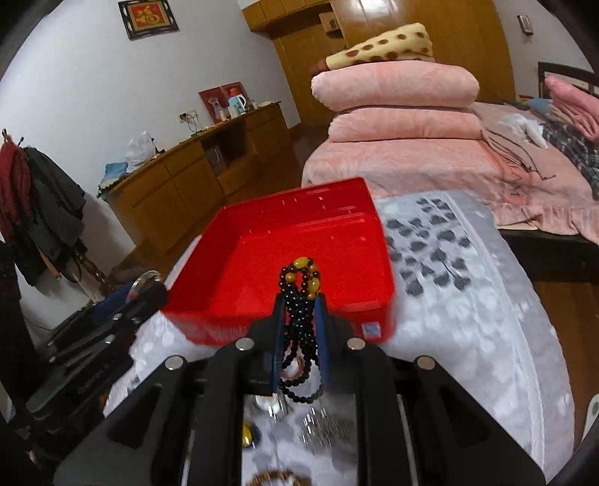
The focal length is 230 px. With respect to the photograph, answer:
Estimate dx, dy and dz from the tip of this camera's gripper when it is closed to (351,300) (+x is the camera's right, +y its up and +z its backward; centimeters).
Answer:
(5.6, -2.5, -11.6)

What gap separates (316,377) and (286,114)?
12.670 ft

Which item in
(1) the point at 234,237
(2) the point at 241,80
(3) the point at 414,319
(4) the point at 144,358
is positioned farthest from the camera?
(2) the point at 241,80

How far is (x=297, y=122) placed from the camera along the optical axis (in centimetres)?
361.3

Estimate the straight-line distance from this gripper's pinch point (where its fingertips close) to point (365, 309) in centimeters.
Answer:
5.5

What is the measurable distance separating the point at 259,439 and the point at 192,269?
0.741 feet

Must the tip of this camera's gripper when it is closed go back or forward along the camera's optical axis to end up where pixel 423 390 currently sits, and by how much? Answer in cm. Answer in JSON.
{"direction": "back", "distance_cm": 7.5}

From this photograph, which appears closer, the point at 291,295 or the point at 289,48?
the point at 291,295

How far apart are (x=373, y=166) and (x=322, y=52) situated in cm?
337.2

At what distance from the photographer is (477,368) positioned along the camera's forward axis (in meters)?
0.135

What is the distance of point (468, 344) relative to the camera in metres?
0.155

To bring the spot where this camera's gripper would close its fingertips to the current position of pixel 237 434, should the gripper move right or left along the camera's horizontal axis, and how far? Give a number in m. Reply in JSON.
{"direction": "left", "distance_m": 0.018}

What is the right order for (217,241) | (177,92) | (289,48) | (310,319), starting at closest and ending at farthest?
1. (310,319)
2. (217,241)
3. (177,92)
4. (289,48)

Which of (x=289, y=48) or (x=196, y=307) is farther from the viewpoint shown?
(x=289, y=48)

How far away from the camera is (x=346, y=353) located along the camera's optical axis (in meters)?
0.076

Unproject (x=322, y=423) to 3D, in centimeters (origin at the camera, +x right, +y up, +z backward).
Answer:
(1.9, -14.9, -15.0)

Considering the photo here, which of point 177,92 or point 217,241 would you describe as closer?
point 217,241

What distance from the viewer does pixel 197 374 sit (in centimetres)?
6.6

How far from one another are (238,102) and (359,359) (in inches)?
96.82

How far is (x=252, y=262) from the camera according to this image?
35.3 cm

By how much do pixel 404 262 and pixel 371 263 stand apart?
42mm

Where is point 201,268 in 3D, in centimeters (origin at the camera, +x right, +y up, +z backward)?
(-14.1, -3.3, -30.6)

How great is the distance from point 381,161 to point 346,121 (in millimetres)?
265

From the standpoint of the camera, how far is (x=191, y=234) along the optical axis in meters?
1.594

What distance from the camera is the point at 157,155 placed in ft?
4.475

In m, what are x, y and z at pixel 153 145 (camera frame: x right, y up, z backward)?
(-1.095, 0.741, -1.339)

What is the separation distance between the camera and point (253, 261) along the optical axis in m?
0.355
